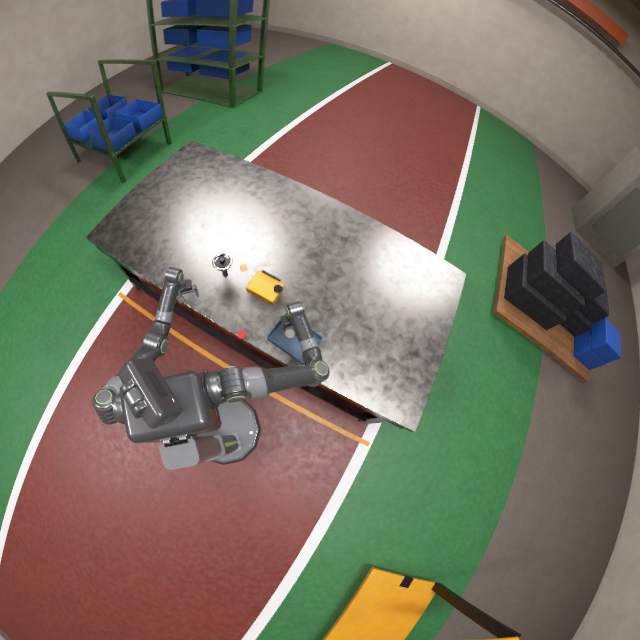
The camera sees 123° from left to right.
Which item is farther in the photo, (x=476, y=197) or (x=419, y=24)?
(x=419, y=24)

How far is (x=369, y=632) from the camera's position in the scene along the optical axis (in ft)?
4.657

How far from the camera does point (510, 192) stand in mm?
3996

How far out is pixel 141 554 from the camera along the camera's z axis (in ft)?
5.141

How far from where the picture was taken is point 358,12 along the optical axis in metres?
4.643

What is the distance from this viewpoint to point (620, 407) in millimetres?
2887

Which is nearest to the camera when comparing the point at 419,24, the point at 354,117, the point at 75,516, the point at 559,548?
the point at 75,516

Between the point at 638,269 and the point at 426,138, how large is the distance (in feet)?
19.769

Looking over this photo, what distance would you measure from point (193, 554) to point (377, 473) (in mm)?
1654

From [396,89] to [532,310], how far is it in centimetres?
515.6

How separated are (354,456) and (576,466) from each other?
3074 mm

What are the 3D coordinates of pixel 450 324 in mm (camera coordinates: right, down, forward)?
(843, 29, 1794)

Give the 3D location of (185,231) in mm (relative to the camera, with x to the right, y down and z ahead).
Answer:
(-869, -572, 1727)

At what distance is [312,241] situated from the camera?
184.4 centimetres

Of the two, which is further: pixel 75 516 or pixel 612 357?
pixel 612 357

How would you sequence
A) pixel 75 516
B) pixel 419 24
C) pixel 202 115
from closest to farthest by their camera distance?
pixel 75 516
pixel 202 115
pixel 419 24

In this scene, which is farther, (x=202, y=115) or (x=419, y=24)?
(x=419, y=24)

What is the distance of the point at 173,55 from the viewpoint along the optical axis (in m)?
3.086

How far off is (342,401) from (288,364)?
38.58 inches

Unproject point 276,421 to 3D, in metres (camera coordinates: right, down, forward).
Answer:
(-0.338, 0.789, 2.203)

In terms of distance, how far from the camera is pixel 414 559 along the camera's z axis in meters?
1.903

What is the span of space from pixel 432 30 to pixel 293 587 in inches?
394.20

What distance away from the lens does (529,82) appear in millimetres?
4246
